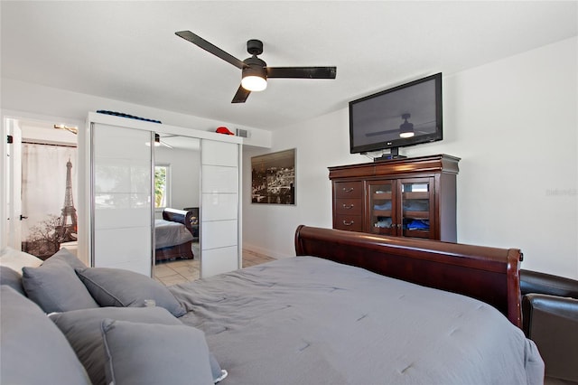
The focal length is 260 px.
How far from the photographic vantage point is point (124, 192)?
10.8ft

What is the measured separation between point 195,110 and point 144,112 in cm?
72

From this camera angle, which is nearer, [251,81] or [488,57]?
[251,81]

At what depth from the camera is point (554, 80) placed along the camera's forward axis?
91.0 inches

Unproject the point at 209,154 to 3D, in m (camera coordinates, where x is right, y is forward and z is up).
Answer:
(-1.22, 4.05, 0.58)

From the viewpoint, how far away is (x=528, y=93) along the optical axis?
7.99ft

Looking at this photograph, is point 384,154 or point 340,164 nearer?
point 384,154

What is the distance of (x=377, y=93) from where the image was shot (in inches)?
125

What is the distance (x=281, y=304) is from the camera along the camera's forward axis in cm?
140

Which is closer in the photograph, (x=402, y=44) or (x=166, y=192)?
(x=402, y=44)

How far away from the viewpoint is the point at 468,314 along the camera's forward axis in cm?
123

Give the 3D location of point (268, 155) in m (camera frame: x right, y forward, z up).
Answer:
(-0.42, 5.38, 0.75)

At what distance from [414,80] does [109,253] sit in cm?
407

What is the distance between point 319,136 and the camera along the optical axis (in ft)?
14.5

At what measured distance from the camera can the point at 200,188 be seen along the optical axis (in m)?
3.95

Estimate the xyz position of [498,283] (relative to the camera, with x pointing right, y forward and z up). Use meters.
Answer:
(1.17, 1.47, -0.51)

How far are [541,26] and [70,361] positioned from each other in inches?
132

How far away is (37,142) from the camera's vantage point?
4992 mm

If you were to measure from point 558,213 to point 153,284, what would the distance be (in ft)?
10.5

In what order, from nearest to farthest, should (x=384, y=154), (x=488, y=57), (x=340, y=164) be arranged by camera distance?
(x=488, y=57)
(x=384, y=154)
(x=340, y=164)

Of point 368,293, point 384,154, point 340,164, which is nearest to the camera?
point 368,293

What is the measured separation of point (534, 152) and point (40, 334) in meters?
3.41

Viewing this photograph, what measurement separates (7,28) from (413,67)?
3.55m
